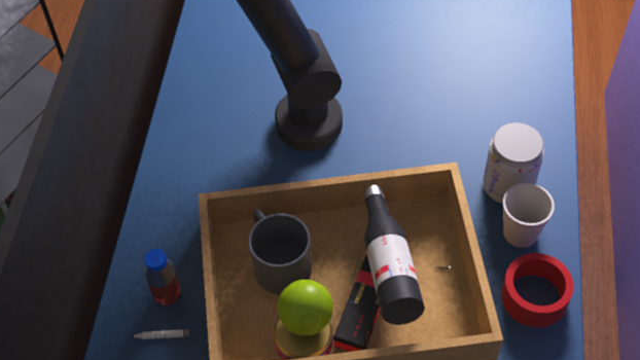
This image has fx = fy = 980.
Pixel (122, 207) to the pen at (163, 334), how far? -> Looks like 0.42 meters.
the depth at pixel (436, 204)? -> About 1.55 meters from the camera.
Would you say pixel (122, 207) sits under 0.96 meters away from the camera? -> Nope.
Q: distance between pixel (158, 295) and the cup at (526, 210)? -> Best guess: 0.57 meters.
